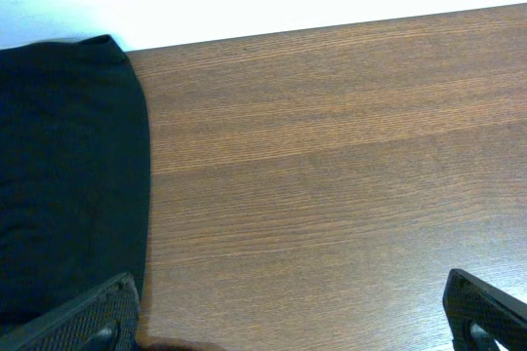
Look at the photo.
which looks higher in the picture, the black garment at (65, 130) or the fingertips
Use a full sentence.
In the picture, the black garment at (65, 130) appears higher than the fingertips.
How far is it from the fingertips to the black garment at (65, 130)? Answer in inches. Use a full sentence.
The distance separating the black garment at (65, 130) from the fingertips is 14.3 inches.
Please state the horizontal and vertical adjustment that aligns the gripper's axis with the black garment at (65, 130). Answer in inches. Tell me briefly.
Move 9.9 inches left and 1.4 inches down.
